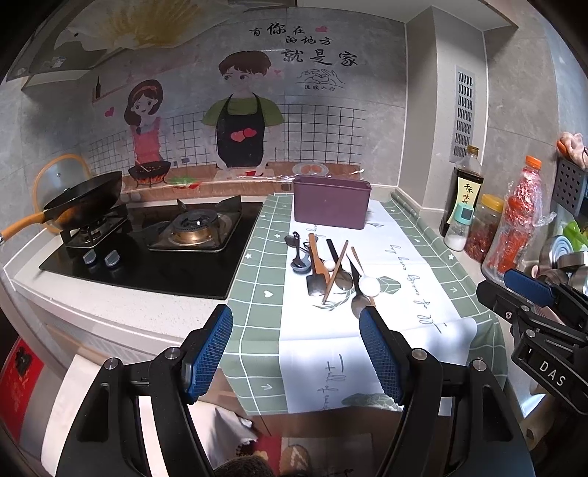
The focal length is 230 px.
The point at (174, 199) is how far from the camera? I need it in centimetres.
75.6 centimetres
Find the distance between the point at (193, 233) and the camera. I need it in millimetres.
479 millimetres
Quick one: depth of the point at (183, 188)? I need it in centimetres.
74.2 centimetres
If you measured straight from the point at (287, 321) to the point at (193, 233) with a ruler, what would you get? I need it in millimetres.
311 millimetres
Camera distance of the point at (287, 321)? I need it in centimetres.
31.0 centimetres
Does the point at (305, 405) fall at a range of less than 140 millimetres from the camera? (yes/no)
no
